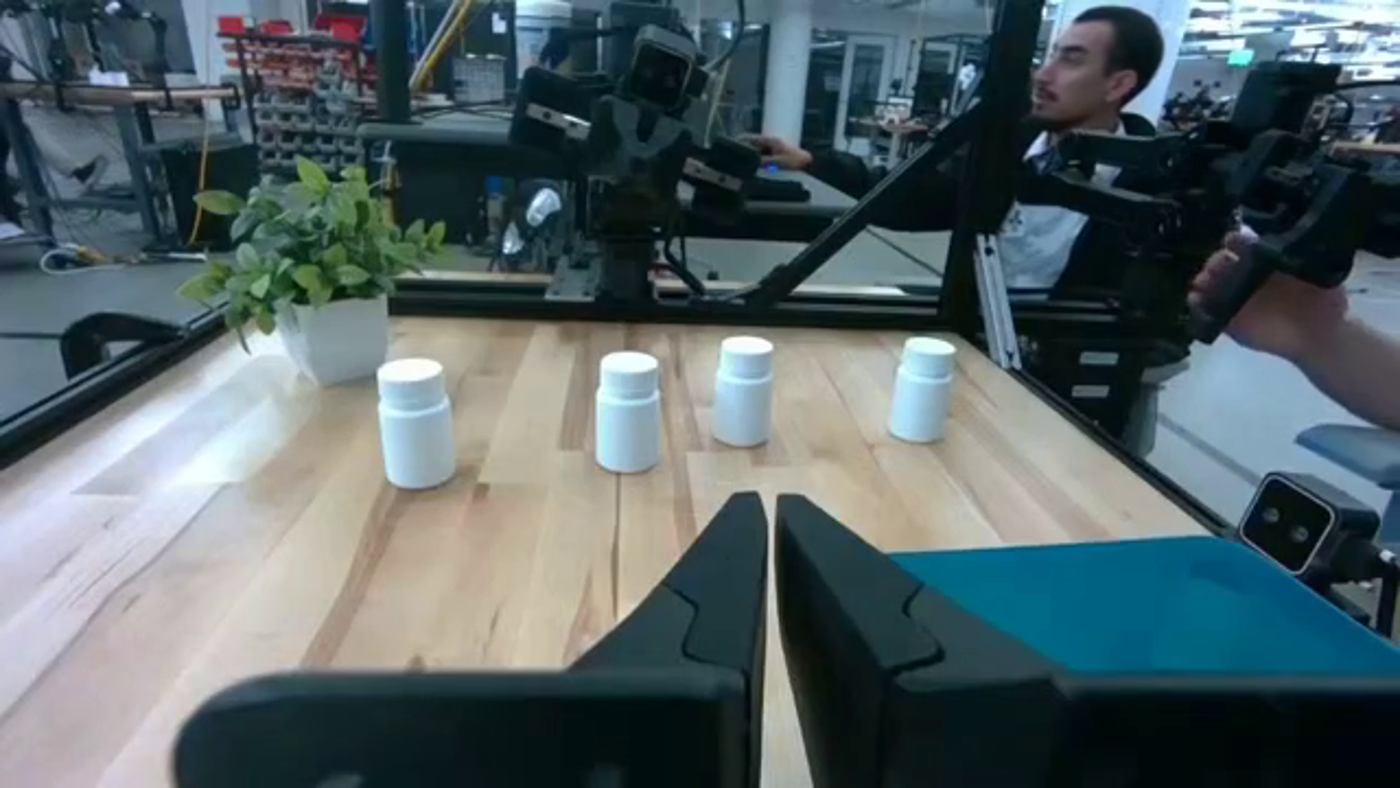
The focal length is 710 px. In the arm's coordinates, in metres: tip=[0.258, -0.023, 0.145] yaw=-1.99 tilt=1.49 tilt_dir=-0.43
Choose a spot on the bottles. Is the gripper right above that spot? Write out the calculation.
Bottles: at (628, 412)
Where the gripper would land: below the image
Gap right in the image ≈ -0.051 m
Gap up in the image ≈ 0.334 m
Image right, in the arm's axes = (cos(yaw), sin(yaw)) = (cos(-1.99), sin(-1.99)) = (-0.407, -0.913)
Image up, in the arm's axes = (-sin(yaw), cos(yaw)) = (0.913, -0.407)
Move = gap right × image right + gap up × image up = -0.051 × (-0.407, -0.913) + 0.334 × (0.913, -0.407) = (0.326, -0.089) m
New position = tip + move = (0.258, -0.023) + (0.326, -0.089) = (0.584, -0.112) m
Length of the move = √(0.326² + (-0.089)²) = 0.338 m
Lined up (within 0.02 m)? 0.338 ≥ 0.02, so no
